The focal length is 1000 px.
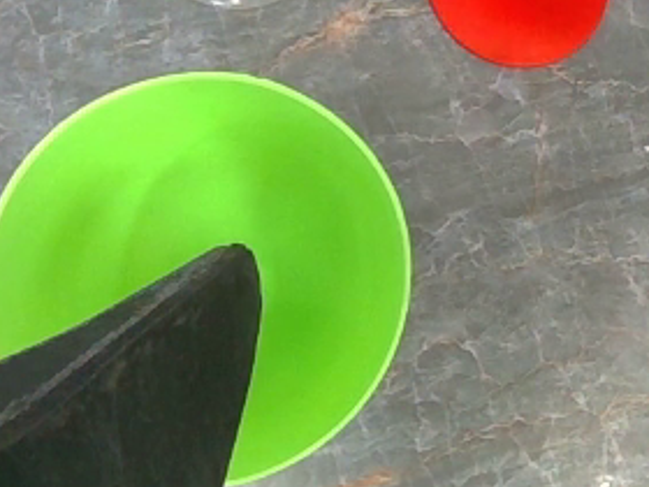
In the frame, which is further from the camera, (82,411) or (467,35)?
(467,35)

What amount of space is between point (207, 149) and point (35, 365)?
4.91 inches

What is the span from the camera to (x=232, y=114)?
0.224 m

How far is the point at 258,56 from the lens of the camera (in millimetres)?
381

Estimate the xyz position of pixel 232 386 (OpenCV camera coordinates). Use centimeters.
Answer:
(-1.1, 1.9, 14.6)

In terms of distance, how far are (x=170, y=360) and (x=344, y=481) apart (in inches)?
10.24

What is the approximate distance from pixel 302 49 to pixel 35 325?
187mm

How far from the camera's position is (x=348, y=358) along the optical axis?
0.219 m

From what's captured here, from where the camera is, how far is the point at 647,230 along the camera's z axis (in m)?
0.380

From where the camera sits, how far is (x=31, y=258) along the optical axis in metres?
0.222

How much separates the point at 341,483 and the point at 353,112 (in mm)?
134

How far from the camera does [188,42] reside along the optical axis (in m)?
0.381

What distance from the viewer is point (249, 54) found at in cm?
38.1

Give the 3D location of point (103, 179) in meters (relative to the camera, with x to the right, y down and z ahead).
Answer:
(-0.045, -0.014, 0.229)

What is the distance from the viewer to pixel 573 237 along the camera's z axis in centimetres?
37.9

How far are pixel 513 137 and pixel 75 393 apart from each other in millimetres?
298

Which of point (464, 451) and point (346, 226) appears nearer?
point (346, 226)

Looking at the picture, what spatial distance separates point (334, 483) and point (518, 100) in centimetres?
15.6

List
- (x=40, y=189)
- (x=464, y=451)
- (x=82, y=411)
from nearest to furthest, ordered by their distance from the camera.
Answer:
(x=82, y=411)
(x=40, y=189)
(x=464, y=451)

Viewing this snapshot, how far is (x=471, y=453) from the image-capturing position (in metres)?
0.374

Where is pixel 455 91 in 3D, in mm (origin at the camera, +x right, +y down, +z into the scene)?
(50, -58, 381)

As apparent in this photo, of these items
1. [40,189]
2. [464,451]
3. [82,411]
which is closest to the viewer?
[82,411]
